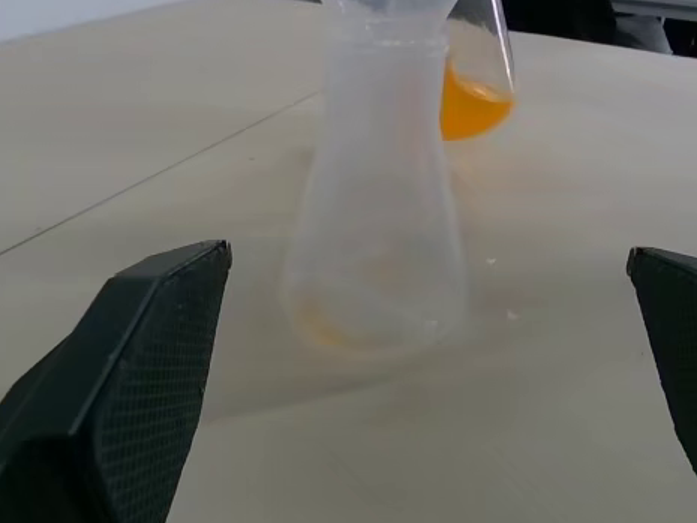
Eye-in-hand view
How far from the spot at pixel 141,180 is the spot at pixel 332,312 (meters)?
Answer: 0.188 m
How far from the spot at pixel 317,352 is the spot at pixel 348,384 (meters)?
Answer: 0.021 m
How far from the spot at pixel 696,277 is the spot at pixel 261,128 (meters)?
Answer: 0.408 m
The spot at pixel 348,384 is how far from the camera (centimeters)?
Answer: 23.3 cm
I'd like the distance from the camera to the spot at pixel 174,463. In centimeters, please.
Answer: 7.9 cm
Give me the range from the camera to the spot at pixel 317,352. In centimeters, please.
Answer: 24.6 cm
